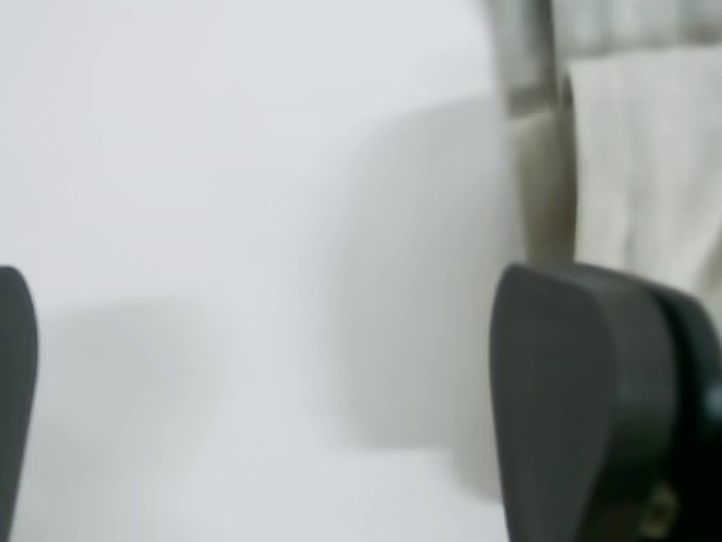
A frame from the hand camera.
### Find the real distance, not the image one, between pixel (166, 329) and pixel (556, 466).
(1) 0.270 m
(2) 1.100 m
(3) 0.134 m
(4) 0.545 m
(3) 0.134 m

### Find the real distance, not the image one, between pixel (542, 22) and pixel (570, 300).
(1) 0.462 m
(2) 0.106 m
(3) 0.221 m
(2) 0.106 m

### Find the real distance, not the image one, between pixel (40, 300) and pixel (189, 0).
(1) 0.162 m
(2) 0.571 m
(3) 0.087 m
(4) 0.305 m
(3) 0.087 m

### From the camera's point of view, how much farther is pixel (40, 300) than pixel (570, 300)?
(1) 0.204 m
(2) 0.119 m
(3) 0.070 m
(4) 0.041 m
(2) 0.119 m

